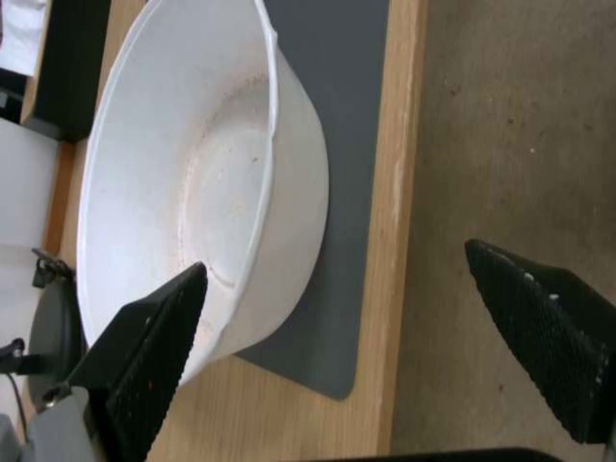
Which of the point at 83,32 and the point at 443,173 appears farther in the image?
the point at 443,173

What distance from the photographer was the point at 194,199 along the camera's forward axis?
0.302m

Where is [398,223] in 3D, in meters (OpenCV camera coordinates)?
(0.059, -0.004, 0.207)

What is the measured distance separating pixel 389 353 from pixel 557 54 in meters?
0.982

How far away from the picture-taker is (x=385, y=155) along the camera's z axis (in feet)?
0.711

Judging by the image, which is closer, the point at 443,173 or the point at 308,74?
the point at 308,74

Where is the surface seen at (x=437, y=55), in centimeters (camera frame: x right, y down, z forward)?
(40.2, -41.5, 97.8)

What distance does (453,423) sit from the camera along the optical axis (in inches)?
31.87

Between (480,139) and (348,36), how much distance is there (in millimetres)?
794

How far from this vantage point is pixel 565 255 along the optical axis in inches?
30.28

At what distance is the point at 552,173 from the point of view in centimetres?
80.9

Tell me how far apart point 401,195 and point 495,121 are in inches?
33.42

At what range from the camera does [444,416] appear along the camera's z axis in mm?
821

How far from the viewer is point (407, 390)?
2.854 feet

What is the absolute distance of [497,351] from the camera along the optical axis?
79.3 centimetres

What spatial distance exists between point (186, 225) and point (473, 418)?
81.1 cm

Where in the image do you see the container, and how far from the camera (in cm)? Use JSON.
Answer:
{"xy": [192, 179], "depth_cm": 30.5}

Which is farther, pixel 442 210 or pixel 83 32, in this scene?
pixel 442 210
